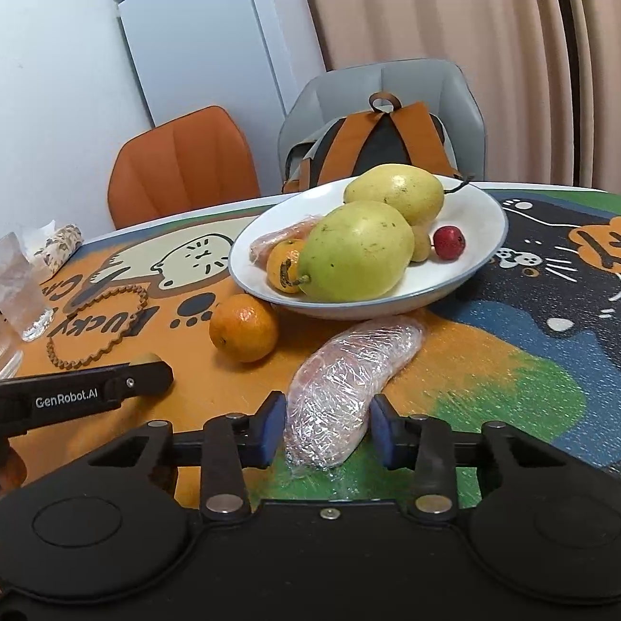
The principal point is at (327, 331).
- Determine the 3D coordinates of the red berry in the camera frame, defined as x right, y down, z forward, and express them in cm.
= (8.3, -5.0, 23.7)
